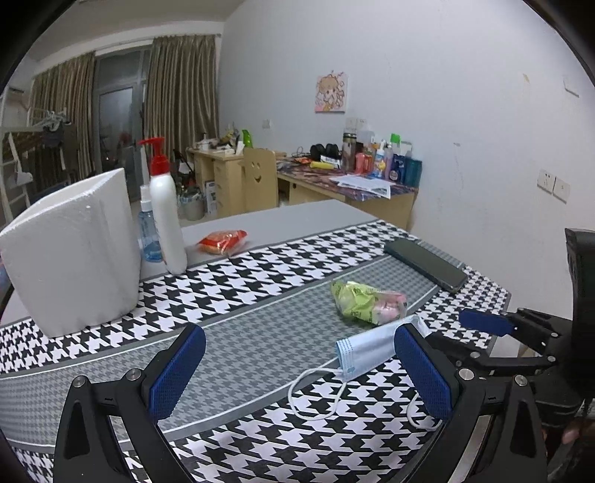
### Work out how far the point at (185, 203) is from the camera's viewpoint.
2205 millimetres

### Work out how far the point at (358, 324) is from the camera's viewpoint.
253 millimetres

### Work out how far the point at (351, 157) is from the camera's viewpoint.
1143 millimetres

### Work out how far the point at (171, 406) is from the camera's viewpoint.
65 millimetres

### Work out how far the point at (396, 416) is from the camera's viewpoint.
153 millimetres

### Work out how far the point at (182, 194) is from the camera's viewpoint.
2241 millimetres

